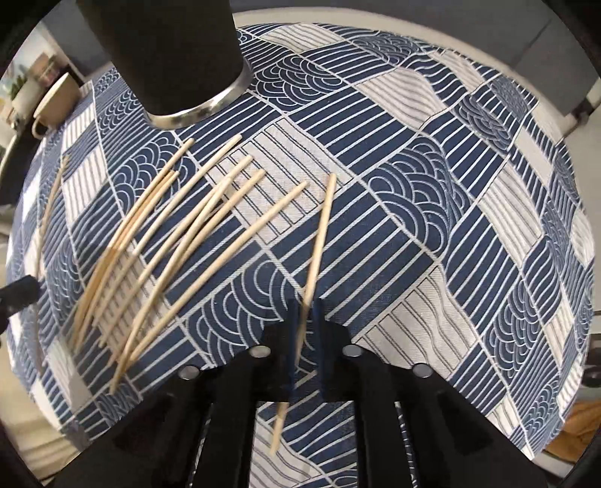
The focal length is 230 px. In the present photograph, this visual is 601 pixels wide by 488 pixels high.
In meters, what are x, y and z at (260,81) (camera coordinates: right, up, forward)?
(-0.036, 0.156, 0.169)

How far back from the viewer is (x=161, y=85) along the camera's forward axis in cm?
11.8

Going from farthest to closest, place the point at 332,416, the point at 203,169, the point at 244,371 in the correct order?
the point at 203,169 → the point at 332,416 → the point at 244,371

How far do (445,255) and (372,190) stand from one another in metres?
0.07

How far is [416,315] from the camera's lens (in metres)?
0.13

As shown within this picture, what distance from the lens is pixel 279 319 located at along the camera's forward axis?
0.426 feet

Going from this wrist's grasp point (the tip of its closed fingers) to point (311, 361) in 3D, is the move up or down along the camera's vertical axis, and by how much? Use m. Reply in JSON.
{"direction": "down", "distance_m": 0.028}

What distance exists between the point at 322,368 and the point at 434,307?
9.5 cm

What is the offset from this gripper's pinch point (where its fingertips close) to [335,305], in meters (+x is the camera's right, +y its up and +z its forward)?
(0.019, 0.005, 0.000)

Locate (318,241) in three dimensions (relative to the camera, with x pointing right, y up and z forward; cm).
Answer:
(1.1, 0.5, 13.6)

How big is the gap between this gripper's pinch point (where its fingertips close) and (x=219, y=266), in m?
0.06

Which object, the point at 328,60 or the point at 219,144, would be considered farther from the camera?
the point at 328,60

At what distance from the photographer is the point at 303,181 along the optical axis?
5.69 inches

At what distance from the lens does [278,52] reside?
0.18 m

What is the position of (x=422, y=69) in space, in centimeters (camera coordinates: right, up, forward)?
(13.6, 20.1, 16.9)

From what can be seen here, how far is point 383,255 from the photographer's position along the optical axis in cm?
13.5

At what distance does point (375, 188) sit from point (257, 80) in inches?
5.88

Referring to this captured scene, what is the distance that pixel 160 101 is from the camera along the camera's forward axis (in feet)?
0.44

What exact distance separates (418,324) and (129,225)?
0.21m

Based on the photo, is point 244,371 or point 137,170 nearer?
point 244,371

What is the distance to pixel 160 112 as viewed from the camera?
0.15 meters

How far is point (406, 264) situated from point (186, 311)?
0.463ft

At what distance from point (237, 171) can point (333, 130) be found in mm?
76

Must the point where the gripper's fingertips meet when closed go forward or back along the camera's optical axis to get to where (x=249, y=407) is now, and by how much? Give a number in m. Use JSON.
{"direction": "back", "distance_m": 0.077}

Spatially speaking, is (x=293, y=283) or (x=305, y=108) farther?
(x=305, y=108)

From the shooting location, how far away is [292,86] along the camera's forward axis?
165 millimetres

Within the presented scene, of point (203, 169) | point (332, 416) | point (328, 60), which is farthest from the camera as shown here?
point (328, 60)
